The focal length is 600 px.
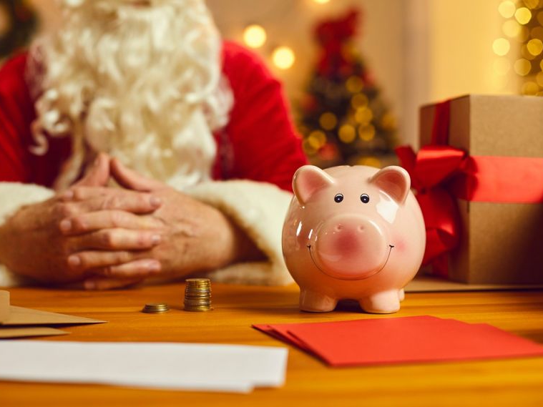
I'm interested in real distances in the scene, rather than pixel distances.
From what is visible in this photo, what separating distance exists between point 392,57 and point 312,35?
0.60m

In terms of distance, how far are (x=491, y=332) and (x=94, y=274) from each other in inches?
23.4

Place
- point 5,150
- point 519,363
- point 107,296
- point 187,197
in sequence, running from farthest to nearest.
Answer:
point 5,150
point 187,197
point 107,296
point 519,363

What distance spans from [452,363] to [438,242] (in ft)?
1.49

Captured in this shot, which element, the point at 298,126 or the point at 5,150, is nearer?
the point at 5,150

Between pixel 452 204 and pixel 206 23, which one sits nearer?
pixel 452 204

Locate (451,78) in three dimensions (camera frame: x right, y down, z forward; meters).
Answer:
(1.18, -0.82, 3.94)

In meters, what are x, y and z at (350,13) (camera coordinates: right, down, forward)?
(0.55, -1.33, 4.17)

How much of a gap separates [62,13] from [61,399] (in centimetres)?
140

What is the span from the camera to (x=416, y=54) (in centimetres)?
414

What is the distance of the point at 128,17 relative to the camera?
1.53 m

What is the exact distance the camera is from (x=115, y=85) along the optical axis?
1.48 metres

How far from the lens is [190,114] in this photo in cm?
149

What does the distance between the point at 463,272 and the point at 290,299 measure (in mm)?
296

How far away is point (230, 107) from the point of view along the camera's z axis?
1590 mm

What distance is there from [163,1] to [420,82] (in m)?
2.81

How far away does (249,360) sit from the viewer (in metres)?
0.47

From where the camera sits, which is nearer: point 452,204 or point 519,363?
point 519,363

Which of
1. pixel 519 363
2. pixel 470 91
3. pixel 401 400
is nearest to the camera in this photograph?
pixel 401 400

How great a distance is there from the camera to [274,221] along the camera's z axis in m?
1.01

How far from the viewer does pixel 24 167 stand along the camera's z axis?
155 centimetres

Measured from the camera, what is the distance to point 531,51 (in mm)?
3330

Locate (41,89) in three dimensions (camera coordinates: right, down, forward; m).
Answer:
(-0.60, -0.30, 1.54)
